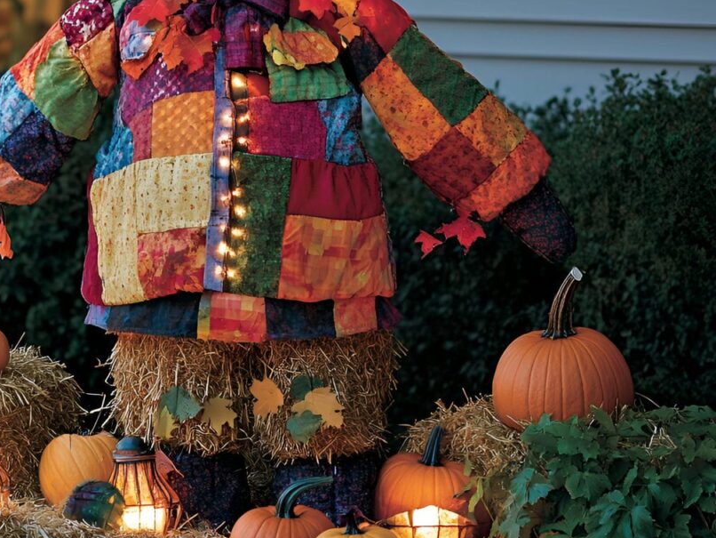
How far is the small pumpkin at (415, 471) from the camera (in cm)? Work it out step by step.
Edge pixels: (439, 425), (439, 508)
Actual span ≈ 20.3 cm
Apparent span = 508 - 425 = 83 px
Focal length ≈ 1420 px
Distance from the camera = focal length * actual span / apparent span = 1420 * 20.3 / 83 = 347.3 cm
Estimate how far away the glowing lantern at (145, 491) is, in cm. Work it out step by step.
Edge pixels: (132, 437), (153, 534)
Actual span ≈ 24.1 cm
Apparent span = sqrt((153 - 132)^2 + (534 - 437)^2) = 99 px
Distance from the camera = focal length * actual span / apparent span = 1420 * 24.1 / 99 = 345.7 cm
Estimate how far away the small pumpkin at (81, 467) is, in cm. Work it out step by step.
Edge pixels: (38, 469), (113, 469)
Actual span ≈ 19.6 cm
Apparent span = 113 - 38 = 75 px
Distance from the camera = focal length * actual span / apparent span = 1420 * 19.6 / 75 = 371.1 cm
